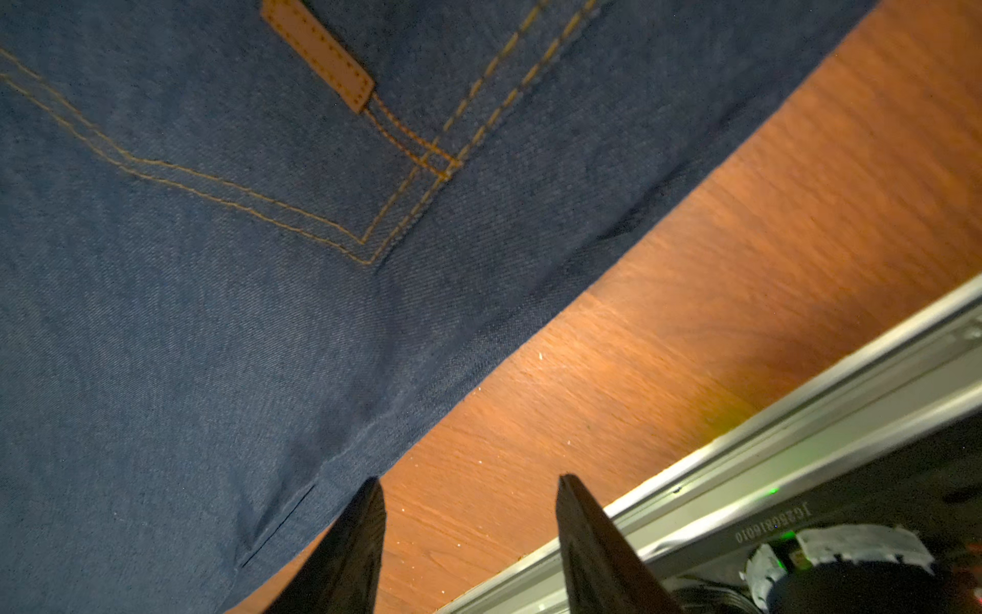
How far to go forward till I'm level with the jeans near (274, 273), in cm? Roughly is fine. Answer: 5 centimetres.
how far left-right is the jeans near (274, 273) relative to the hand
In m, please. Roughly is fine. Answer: 0.07 metres left.
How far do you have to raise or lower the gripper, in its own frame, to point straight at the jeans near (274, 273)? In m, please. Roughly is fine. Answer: 0.04 metres up.
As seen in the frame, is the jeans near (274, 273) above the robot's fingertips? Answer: Yes.
